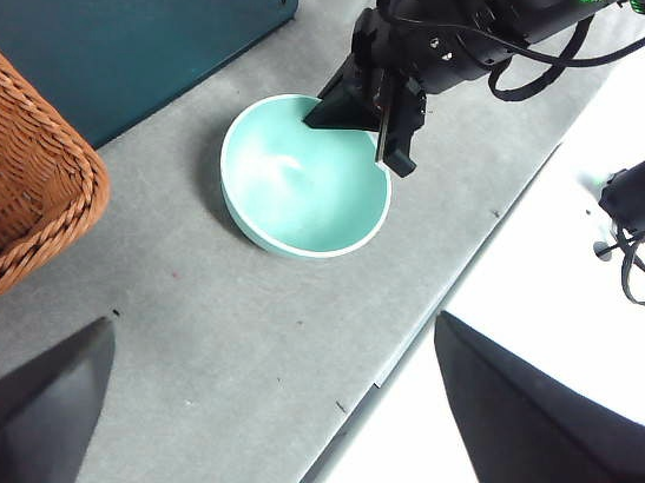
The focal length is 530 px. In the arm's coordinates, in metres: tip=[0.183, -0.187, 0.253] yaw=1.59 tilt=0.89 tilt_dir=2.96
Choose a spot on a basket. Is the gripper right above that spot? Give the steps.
Basket: pixel (22, 182)
Going straight down, the gripper lands at: (185, 433)
Offset right in the image ~ -0.116 m
Offset up in the image ~ 0.141 m
Image right, in the arm's axes = (cos(yaw), sin(yaw)) = (cos(1.59), sin(1.59)) = (-0.019, 1.000)
Image up, in the arm's axes = (-sin(yaw), cos(yaw)) = (-1.000, -0.019)
Move = offset right * image right + offset up * image up = -0.116 * (-0.019, 1.000) + 0.141 * (-1.000, -0.019) = (-0.139, -0.119) m
Goal = tip + move = (0.183, -0.187) + (-0.139, -0.119) = (0.044, -0.306) m
Length of the move = sqrt((-0.139)**2 + (-0.119)**2) = 0.183 m
Lined up (within 0.02 m)? 0.183 >= 0.02, so no
